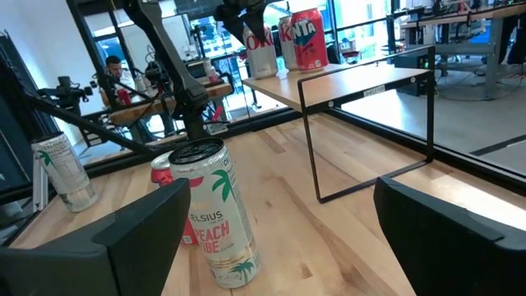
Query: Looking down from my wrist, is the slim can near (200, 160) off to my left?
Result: Yep
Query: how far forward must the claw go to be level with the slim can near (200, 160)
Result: 11.5 cm
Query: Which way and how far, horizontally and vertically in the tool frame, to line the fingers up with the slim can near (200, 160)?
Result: Left by 6.3 cm and down by 3.5 cm
